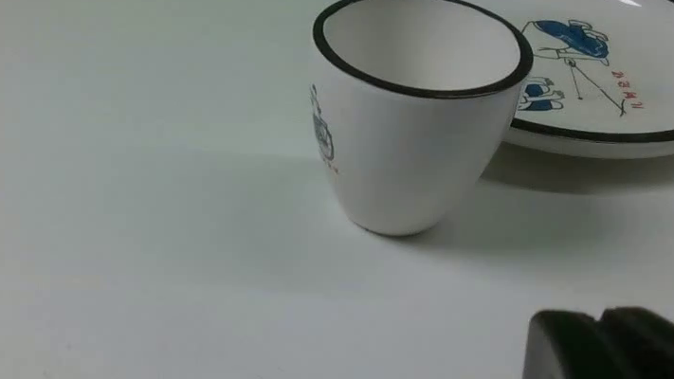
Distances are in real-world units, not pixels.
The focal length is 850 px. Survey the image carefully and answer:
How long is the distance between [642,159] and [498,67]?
0.117 metres

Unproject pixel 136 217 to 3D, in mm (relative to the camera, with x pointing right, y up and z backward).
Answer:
(-79, -11, -333)

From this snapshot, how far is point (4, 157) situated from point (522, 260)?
0.216m

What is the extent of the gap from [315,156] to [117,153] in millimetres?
86

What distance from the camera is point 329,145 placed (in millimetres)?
314

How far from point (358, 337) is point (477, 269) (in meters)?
0.061

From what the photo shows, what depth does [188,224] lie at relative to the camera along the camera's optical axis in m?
0.333

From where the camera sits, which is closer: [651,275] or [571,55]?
[651,275]

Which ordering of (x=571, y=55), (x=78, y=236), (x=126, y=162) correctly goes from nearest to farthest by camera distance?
(x=78, y=236)
(x=126, y=162)
(x=571, y=55)

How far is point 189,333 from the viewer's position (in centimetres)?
29.1

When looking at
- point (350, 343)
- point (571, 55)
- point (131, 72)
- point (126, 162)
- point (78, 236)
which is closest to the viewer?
point (350, 343)

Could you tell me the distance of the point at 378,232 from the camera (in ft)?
1.118

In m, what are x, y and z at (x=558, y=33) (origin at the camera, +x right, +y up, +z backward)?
(0.121, 0.086, -0.478)

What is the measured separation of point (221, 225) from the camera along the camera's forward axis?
13.20 inches

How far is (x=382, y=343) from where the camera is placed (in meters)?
0.297

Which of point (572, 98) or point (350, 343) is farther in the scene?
point (572, 98)

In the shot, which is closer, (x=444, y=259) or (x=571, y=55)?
(x=444, y=259)

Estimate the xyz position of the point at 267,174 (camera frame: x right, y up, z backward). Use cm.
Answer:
(-2.9, 0.6, -36.3)

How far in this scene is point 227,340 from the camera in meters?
0.291

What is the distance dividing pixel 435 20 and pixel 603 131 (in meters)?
0.114

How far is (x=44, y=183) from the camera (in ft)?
1.124

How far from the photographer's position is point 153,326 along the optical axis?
0.291m

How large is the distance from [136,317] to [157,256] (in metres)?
0.032
